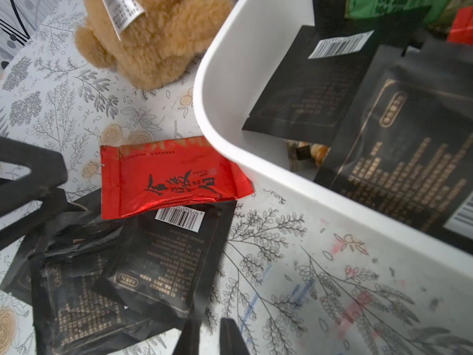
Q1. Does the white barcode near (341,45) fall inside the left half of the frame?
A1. no

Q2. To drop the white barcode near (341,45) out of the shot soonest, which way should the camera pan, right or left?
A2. left

